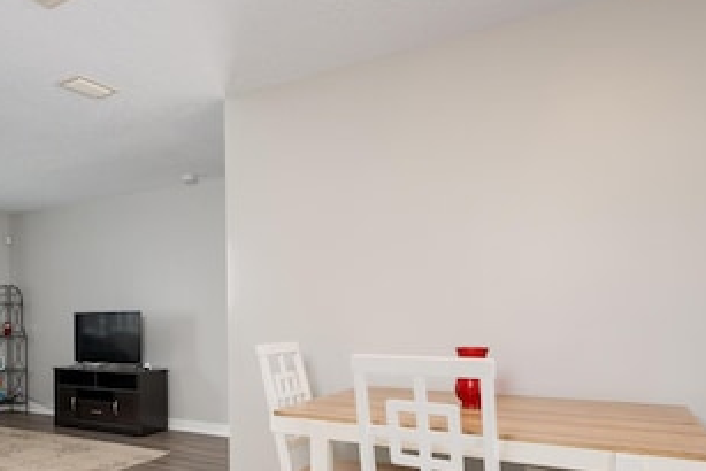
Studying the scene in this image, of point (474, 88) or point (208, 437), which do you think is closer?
point (474, 88)

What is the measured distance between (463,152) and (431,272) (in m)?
0.57

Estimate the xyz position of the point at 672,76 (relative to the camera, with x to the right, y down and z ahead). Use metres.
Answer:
(1.17, -0.58, 2.74)

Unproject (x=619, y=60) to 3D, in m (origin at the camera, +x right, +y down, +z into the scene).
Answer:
(1.01, -0.67, 2.81)

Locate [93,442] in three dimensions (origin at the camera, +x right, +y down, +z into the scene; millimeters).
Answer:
(-2231, 1783, 4408)

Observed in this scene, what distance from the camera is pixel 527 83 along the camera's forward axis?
2905 millimetres

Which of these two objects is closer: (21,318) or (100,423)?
(100,423)

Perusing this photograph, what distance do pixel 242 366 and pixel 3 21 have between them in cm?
207

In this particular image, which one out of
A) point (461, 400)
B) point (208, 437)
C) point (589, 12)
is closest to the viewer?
point (461, 400)

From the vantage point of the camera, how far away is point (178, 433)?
4974 millimetres

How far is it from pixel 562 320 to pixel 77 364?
4.59m

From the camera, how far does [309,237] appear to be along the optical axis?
3157mm

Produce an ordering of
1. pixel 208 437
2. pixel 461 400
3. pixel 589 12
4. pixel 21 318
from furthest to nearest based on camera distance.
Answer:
pixel 21 318 → pixel 208 437 → pixel 589 12 → pixel 461 400

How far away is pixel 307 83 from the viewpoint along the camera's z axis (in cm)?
327

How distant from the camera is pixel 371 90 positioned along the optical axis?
10.3 feet

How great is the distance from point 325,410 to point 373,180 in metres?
1.36

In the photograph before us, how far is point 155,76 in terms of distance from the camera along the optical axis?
121 inches

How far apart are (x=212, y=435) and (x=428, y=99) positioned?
11.4 ft

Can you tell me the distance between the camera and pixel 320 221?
3147 mm

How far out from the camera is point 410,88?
307cm

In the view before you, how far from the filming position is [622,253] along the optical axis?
268 centimetres

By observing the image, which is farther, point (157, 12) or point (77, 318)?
point (77, 318)

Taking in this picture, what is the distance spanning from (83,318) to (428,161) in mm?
4093
